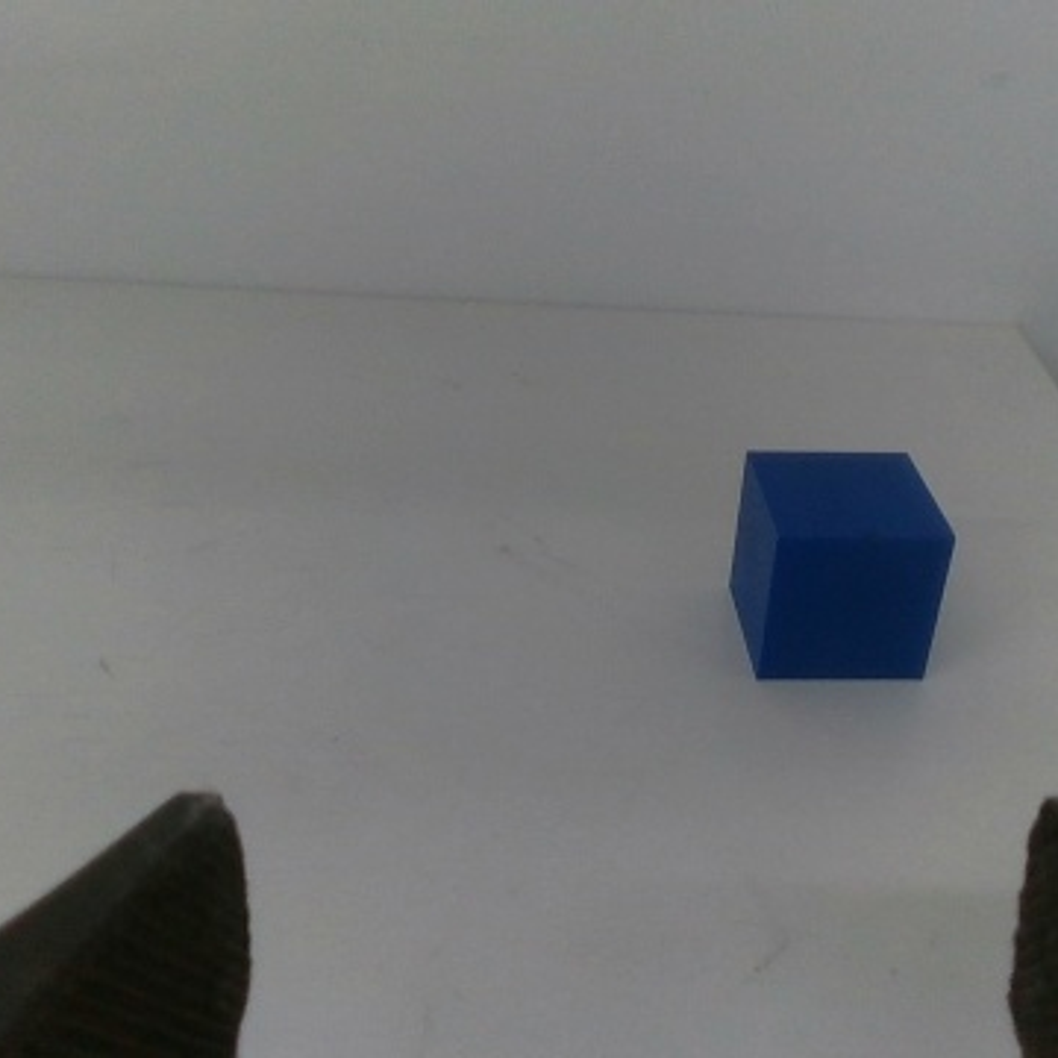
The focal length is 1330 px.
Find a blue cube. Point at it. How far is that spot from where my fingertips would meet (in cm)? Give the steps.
Where the fingertips would meet: at (644, 881), depth ≈ 11.9 cm
Blue cube: at (836, 565), depth ≈ 38.1 cm
Ahead = object depth - fingertip depth = 38.1 - 11.9 = 26.2 cm
Right of the fingertips ≈ 7.0 cm
Down from the fingertips ≈ -2.0 cm
Total distance = sqrt(ahead^2 + right^2 + down^2) = sqrt(26.2^2 + 7.0^2 + (-2.0)^2) = 27.2 cm
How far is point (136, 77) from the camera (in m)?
0.61
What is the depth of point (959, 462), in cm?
53.9
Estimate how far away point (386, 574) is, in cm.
43.8
